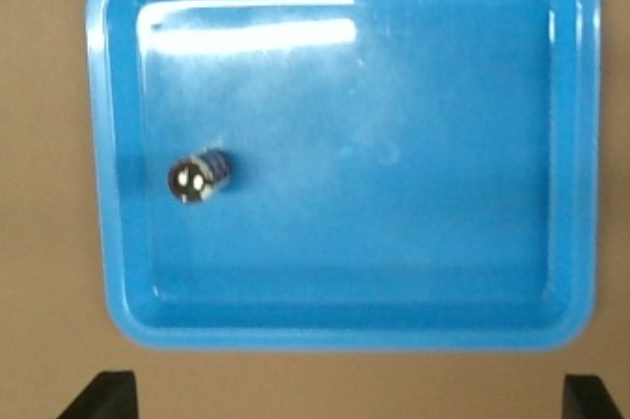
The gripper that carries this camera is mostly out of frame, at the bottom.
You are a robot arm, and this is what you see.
Relative to the jaws, the side-to-side position of the small black cylindrical capacitor at x=196, y=175 is 11.7 centimeters left.
The vertical component of the small black cylindrical capacitor at x=196, y=175's offset from the gripper axis, in the wrist image, is 1.4 centimeters up.
To be level with the small black cylindrical capacitor at x=196, y=175, the gripper must still advance 29.9 centimeters.
